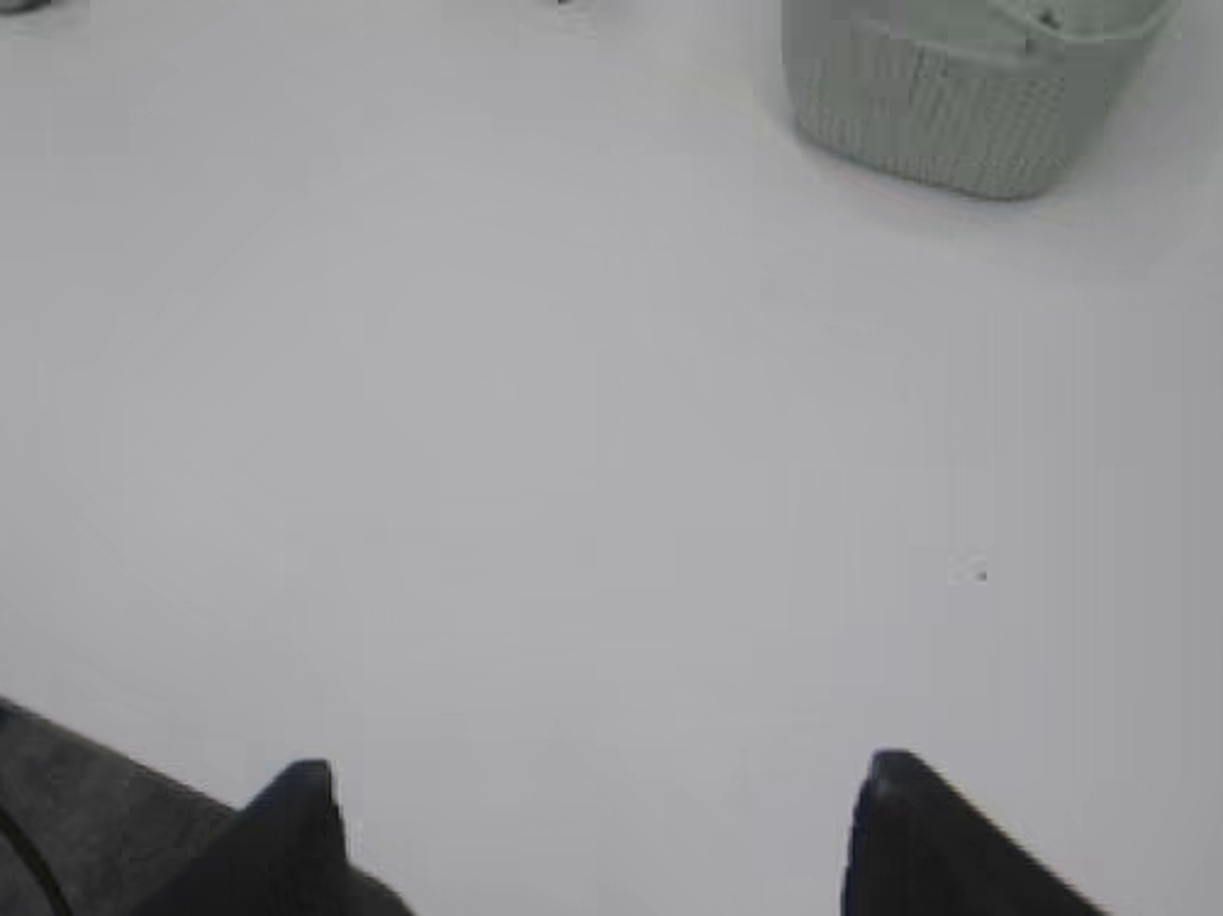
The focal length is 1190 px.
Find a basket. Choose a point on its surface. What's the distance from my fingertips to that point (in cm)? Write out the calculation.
Where the fingertips would meet: at (590, 791), depth: about 12.1 cm
Basket: at (968, 96), depth: about 46.4 cm
Forward = object depth - fingertip depth = 46.4 - 12.1 = 34.3 cm
Right of the fingertips: about 14.2 cm
Down from the fingertips: about -19.7 cm
Total distance = sqrt(forward^2 + right^2 + down^2) = sqrt(34.3^2 + 14.2^2 + (-19.7)^2) = 42.0 cm
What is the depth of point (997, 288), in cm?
48.6
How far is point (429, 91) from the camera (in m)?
0.545
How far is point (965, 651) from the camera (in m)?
0.402
